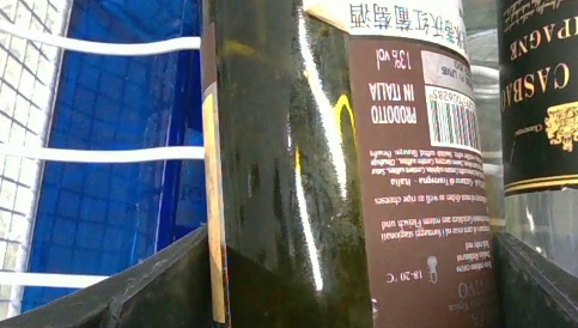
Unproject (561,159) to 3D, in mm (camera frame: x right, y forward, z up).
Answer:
(75, 133, 1)

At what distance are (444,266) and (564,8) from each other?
86mm

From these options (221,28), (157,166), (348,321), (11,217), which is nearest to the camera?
(348,321)

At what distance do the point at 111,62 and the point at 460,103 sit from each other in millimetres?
146

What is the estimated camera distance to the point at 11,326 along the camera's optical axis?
0.090 meters

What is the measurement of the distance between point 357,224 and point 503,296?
5.0 cm

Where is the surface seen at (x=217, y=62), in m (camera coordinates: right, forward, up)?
(-0.016, 0.124, 0.023)

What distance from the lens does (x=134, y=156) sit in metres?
0.185

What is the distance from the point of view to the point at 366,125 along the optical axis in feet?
0.355

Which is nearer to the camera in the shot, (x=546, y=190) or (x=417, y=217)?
(x=417, y=217)

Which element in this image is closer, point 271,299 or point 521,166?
point 271,299

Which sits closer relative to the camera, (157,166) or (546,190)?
(546,190)

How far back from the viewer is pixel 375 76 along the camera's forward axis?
0.110 meters

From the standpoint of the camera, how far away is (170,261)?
123mm

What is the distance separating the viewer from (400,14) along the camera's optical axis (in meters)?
0.115

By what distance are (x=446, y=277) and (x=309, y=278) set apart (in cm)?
2.9

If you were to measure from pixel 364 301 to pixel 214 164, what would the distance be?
1.83 inches

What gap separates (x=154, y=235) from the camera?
20.2 centimetres

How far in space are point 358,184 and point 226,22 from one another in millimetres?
48

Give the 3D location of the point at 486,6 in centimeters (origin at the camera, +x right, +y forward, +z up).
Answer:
(8.5, 21.3, 6.8)

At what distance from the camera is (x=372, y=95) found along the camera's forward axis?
4.31 inches

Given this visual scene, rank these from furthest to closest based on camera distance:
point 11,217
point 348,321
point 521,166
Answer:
point 11,217 → point 521,166 → point 348,321

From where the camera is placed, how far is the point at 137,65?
0.213m
